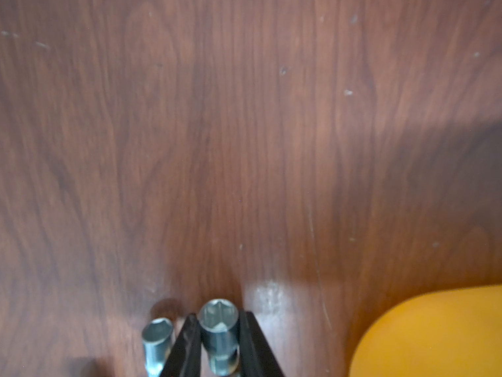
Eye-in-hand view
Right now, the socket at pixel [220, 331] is 0.011 metres from the gripper tips.
